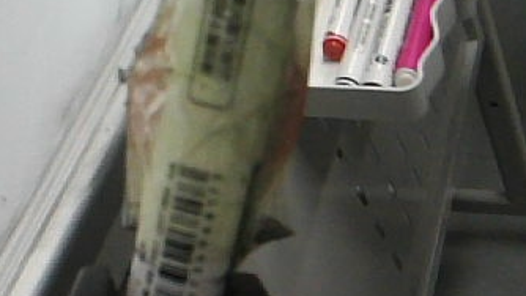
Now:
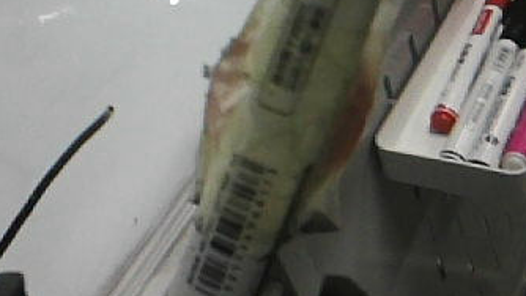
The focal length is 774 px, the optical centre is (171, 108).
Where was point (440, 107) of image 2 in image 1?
[329, 35]
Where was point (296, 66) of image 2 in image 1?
moved
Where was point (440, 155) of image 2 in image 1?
[335, 82]
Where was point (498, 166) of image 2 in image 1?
[390, 84]
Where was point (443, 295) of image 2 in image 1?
[368, 220]
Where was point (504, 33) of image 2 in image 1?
out of view
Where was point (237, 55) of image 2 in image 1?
moved
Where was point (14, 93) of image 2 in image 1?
out of view
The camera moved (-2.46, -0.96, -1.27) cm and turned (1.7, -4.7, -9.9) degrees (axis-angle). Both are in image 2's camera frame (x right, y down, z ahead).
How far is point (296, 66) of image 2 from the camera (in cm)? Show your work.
Match in image 1: it moved, so can't triangulate
Depth by eye ≈ 9.2 cm
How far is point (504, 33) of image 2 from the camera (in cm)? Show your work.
Match in image 1: out of view, so can't triangulate
Depth by eye ≈ 52.0 cm
